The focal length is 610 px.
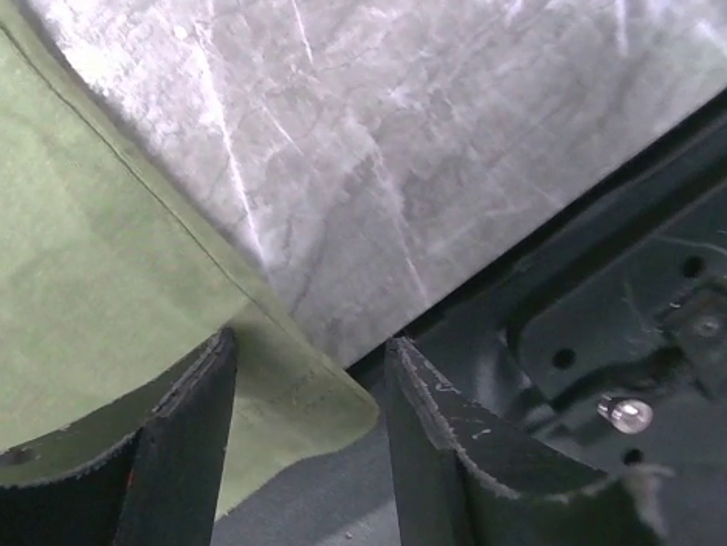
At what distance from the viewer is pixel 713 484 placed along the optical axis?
34 millimetres

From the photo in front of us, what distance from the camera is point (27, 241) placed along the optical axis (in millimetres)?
144

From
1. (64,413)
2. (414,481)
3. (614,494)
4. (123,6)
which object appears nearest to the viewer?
(614,494)

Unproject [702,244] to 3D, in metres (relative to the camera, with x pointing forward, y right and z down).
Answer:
(0.157, 0.086, -0.007)

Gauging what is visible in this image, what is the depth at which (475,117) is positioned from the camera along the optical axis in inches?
5.92

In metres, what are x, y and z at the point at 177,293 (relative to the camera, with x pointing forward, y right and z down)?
(0.153, -0.048, 0.005)

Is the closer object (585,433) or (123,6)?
(123,6)

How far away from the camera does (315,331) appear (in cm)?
16.1

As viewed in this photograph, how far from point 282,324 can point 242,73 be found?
0.206ft

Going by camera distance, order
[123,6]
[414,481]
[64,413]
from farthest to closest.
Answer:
[64,413] > [123,6] > [414,481]

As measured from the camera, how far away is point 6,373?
6.00 inches

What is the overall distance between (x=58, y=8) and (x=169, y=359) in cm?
8.7

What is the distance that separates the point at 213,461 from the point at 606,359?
4.13 inches

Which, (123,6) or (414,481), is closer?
(414,481)

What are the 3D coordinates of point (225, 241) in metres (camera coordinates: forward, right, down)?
(0.150, -0.035, -0.008)

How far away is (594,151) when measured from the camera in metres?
0.157

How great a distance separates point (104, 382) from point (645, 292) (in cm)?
14.3

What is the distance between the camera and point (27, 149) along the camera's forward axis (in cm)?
13.7

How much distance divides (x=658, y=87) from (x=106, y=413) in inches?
5.76

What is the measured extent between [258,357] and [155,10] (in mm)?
87

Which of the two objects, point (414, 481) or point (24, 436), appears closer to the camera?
point (414, 481)

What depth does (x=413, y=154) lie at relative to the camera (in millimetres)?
151

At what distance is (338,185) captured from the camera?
150 mm
